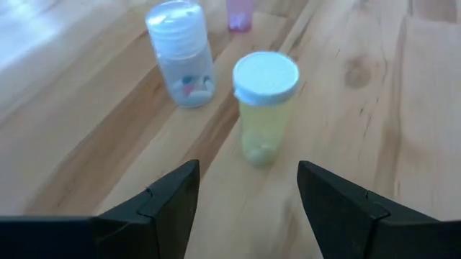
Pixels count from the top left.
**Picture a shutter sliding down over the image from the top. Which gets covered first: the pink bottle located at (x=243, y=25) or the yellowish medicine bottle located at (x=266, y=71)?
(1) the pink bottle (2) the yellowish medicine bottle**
(1) the pink bottle

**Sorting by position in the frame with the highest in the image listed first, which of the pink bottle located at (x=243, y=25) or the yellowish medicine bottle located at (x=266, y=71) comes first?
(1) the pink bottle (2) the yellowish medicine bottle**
(1) the pink bottle

